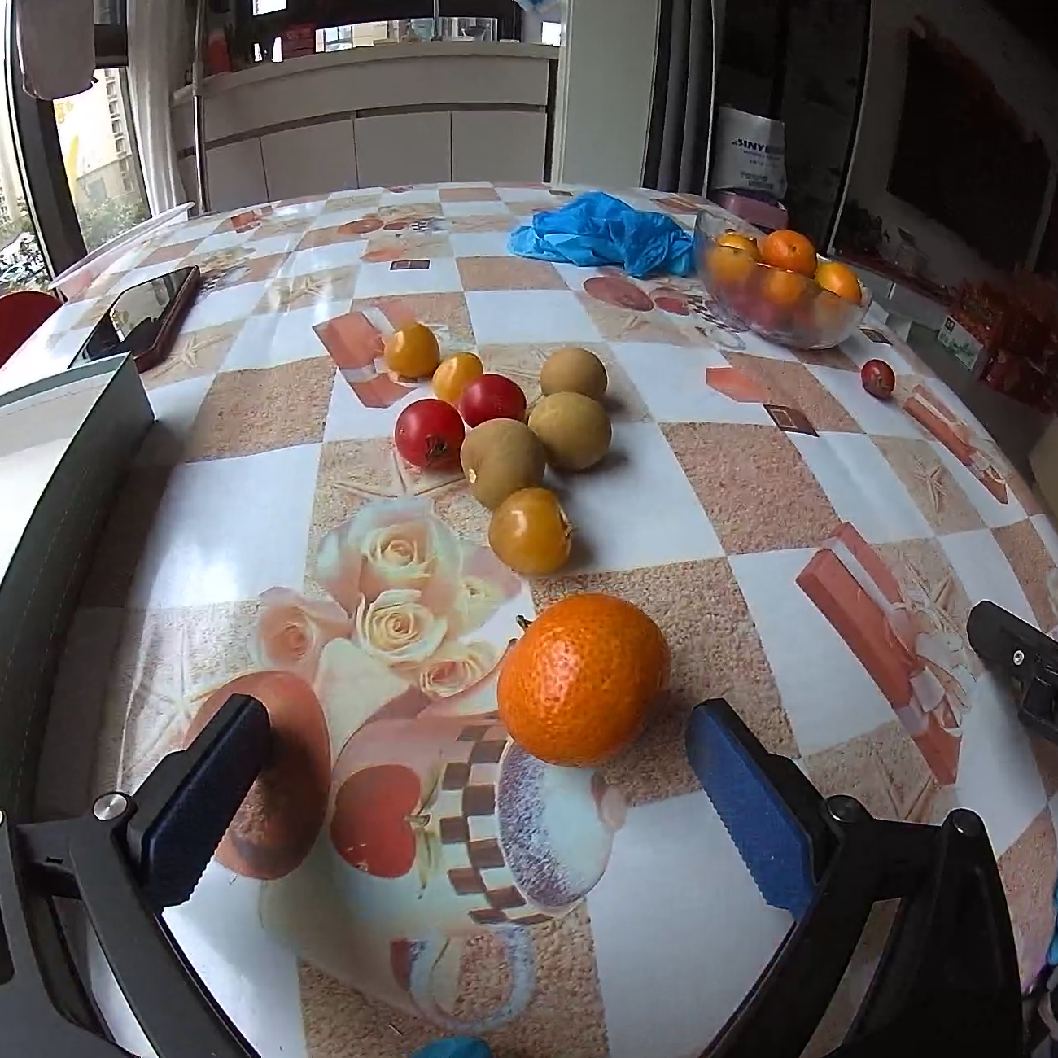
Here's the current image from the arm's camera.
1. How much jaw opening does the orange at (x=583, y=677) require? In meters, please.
0.036 m or so.
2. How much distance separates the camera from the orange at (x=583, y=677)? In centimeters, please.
Close to 8.8 cm.
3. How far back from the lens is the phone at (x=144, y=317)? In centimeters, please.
25.1 cm from the camera.
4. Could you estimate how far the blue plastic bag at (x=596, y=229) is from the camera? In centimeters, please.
I'd say 27.9 cm.
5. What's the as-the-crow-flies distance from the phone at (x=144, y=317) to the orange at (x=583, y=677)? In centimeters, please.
Around 34.2 cm, point to point.
